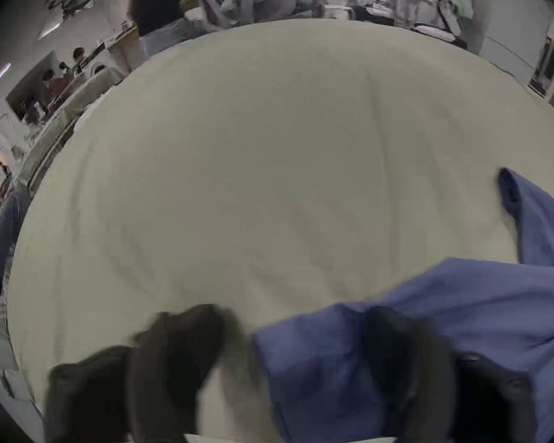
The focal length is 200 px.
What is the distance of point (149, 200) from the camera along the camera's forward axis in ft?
0.49

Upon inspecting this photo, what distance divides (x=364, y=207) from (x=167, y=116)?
0.25 metres

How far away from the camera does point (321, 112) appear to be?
0.16m

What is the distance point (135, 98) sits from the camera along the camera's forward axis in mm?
305

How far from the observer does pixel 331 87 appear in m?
0.18

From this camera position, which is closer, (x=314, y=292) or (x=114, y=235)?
(x=314, y=292)

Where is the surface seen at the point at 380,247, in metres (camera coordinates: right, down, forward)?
(0.057, 0.015, 0.102)

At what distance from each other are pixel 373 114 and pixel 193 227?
0.18 metres

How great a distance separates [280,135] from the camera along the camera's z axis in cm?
15.3

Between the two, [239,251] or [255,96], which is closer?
[239,251]

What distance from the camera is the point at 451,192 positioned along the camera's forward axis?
10.7 centimetres

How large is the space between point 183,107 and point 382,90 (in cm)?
24.0

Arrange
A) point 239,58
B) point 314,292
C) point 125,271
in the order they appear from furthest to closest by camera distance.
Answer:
point 239,58 → point 125,271 → point 314,292

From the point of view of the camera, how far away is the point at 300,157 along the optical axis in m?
0.14

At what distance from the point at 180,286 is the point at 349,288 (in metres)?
0.10

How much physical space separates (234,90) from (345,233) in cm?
21.3

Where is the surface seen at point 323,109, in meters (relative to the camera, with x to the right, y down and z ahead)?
(0.041, -0.103, 0.163)

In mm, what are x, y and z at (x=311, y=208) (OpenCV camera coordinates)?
(21, -8, 120)

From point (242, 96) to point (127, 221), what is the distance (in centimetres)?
17.5

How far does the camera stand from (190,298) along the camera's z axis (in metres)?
0.11

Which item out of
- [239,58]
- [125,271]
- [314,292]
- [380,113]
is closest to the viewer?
[314,292]

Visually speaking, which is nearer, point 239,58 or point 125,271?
point 125,271

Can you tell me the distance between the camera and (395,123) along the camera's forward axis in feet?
0.47
